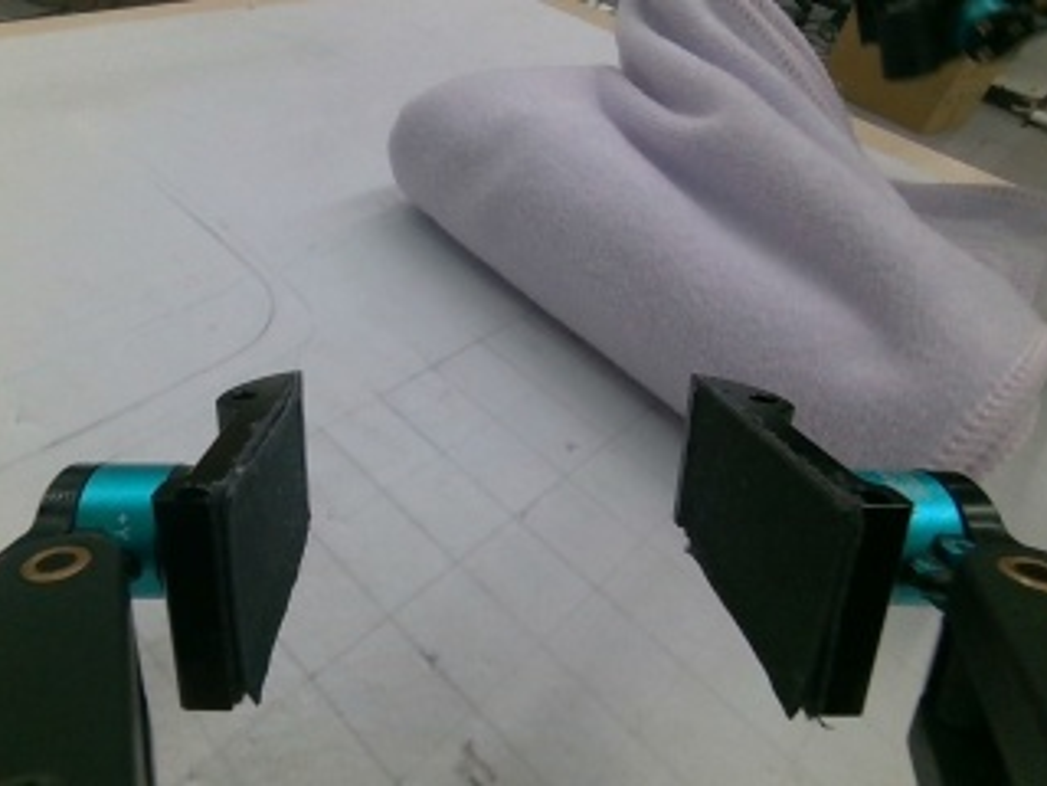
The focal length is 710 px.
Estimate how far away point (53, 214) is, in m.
0.22
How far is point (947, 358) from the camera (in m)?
0.16
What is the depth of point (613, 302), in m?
0.20
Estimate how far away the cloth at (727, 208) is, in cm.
19.0
